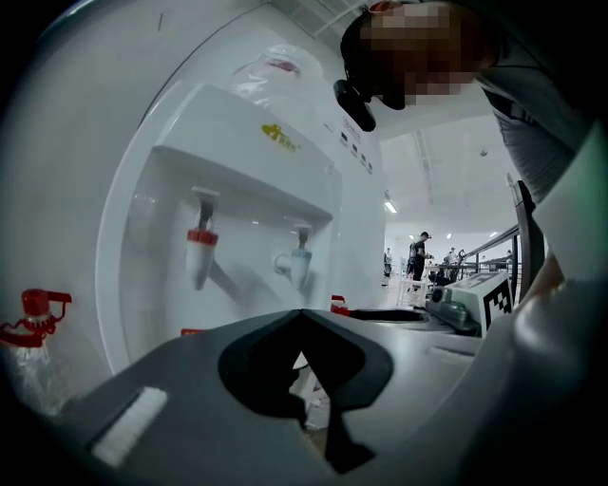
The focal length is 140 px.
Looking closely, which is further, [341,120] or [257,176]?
[341,120]

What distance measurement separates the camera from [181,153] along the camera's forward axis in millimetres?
94

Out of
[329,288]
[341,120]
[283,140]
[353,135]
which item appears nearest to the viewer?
[283,140]

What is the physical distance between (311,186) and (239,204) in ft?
0.326

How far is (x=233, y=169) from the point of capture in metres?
0.125

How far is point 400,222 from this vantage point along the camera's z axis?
4.730 m

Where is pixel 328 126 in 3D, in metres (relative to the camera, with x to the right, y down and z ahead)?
(0.152, -0.719, 0.741)

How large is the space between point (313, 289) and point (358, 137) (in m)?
1.357

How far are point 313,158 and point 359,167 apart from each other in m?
0.973

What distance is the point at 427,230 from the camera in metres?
4.118

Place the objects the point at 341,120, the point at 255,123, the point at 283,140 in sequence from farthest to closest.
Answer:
the point at 341,120 → the point at 283,140 → the point at 255,123

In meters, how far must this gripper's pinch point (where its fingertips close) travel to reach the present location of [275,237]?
0.117

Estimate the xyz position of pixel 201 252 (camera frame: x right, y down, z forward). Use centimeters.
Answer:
(-7.6, 0.8, 9.4)

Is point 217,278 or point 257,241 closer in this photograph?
point 217,278

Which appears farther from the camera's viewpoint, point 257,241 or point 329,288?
point 329,288

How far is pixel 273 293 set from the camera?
192 mm

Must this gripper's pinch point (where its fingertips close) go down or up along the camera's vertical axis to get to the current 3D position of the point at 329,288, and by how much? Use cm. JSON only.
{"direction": "down", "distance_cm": 2.3}

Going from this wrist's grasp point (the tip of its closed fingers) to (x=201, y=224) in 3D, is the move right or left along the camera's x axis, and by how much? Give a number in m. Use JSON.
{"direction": "left", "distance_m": 0.086}

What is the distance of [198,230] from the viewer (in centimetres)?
9.4

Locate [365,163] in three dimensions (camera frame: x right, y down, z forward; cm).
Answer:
(51.3, -65.7, 105.4)

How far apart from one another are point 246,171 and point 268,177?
0.026 m

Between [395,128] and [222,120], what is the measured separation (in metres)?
1.924

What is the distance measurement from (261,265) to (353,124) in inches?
56.46

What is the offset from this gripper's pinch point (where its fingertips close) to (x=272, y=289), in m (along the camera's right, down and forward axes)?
(-0.052, 0.013, 0.082)

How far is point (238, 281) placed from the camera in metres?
0.162

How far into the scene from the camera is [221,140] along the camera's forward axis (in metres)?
0.115

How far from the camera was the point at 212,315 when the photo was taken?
138 millimetres
